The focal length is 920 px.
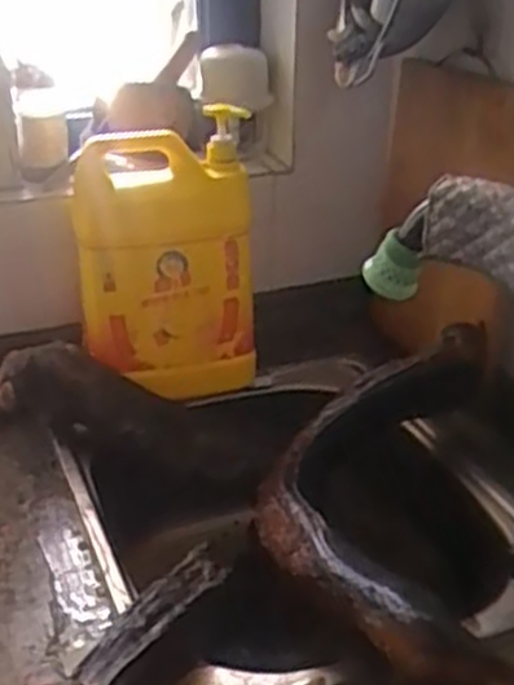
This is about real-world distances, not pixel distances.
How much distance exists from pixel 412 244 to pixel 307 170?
0.383m

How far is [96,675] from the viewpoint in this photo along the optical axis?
2.058ft

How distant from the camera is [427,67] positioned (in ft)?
3.449

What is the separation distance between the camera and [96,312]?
3.208 feet

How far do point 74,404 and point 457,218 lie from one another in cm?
44.6

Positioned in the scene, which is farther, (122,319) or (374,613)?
(122,319)

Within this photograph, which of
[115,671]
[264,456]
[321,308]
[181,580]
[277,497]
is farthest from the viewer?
[321,308]

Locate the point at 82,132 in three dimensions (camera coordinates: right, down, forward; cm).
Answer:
(-21.1, -25.4, 111.1)

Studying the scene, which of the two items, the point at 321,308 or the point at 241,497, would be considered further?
the point at 321,308

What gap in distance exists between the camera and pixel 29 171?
1.064m

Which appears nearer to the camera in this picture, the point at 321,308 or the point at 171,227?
the point at 171,227

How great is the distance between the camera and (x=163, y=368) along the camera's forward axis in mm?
990

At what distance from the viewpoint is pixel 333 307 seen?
122.8cm

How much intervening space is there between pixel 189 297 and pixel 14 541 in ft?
1.010

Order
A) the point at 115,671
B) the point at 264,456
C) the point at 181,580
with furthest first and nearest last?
the point at 264,456 > the point at 181,580 > the point at 115,671

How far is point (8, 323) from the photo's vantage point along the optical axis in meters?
1.062

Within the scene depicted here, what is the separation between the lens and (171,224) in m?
0.953

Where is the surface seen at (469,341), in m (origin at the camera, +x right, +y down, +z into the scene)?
(0.219, -0.001, 0.952)

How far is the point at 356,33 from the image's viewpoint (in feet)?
3.090

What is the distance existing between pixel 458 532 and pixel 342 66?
1.659 ft

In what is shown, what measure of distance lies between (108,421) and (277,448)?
17.7 cm

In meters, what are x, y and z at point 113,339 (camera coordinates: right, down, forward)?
(-0.154, -0.003, 0.990)

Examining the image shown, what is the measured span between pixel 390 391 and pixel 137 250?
29.9cm
